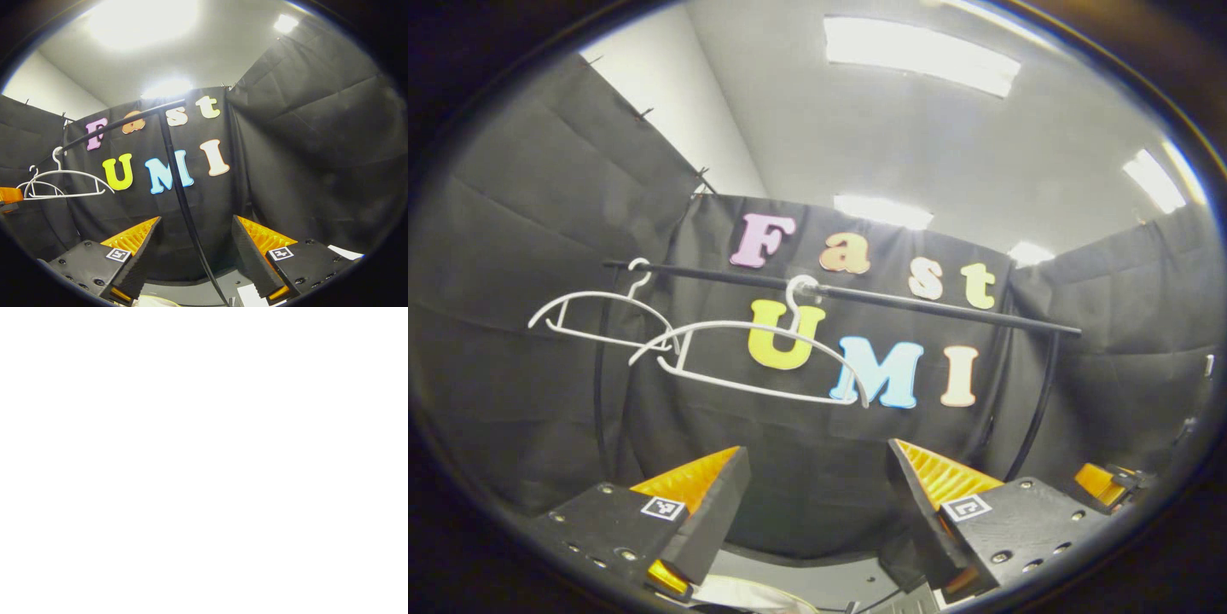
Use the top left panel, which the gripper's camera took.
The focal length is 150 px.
Which of pixel (252,195) and pixel (309,213) is at the greater distance from the camera? Pixel (252,195).
Estimate the distance between the camera and pixel (229,159). Roughly is fine. Write numbers in words. One thousand sixty-one millimetres.
What is the direct line distance between pixel (229,159) and pixel (219,180)? Roughly is fine. Write numbers in words. Two hundred two millimetres.
Can you tell if pixel (252,124) is more than 2000 millimetres away from the camera? (yes/no) No.
